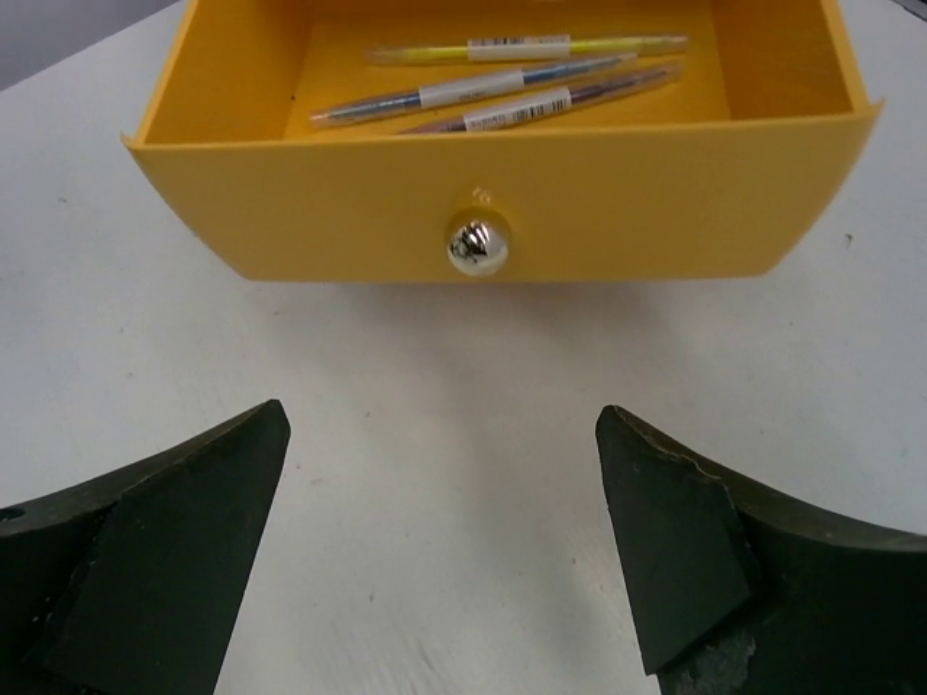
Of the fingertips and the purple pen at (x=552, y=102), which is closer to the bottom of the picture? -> the fingertips
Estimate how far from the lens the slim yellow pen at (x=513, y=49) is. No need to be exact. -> 26 cm
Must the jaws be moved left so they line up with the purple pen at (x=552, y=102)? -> no
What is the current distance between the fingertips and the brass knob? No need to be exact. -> 6 cm
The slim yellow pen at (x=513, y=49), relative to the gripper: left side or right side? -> right
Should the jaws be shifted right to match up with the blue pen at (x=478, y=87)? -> yes
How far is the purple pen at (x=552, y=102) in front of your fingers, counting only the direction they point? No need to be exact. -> 17 cm
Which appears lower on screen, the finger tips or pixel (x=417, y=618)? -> pixel (x=417, y=618)
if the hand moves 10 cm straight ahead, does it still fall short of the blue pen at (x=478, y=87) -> yes
